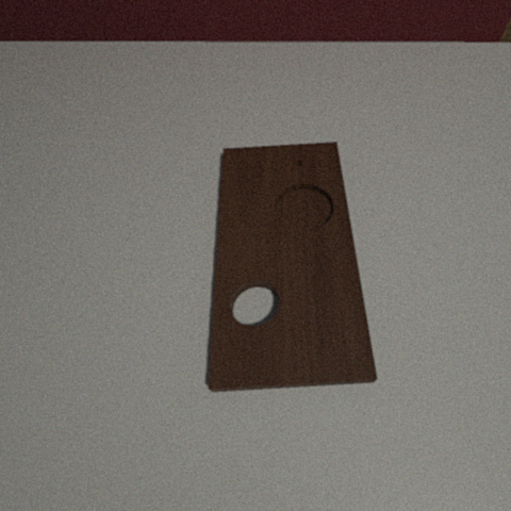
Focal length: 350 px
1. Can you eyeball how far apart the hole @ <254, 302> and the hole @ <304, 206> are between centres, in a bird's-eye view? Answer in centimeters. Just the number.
9
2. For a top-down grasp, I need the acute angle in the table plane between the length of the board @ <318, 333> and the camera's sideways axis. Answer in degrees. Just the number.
90
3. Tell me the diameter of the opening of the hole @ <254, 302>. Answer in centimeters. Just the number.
4
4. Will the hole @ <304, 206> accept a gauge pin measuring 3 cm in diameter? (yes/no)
yes
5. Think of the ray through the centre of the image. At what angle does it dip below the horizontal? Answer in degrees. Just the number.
59
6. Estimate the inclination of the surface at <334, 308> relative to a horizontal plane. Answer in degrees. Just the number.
0
